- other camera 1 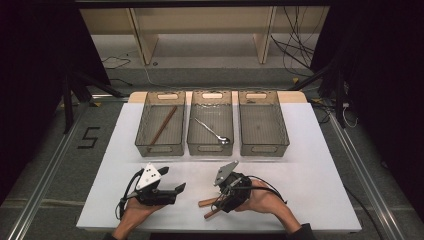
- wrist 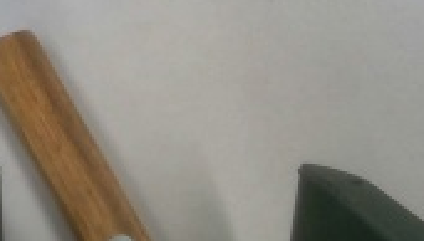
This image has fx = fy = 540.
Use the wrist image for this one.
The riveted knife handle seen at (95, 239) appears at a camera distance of 11.3 cm.
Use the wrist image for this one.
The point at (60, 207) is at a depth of 11.7 cm.
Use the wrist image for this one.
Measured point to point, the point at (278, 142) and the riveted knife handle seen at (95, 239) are 5.5 cm apart.
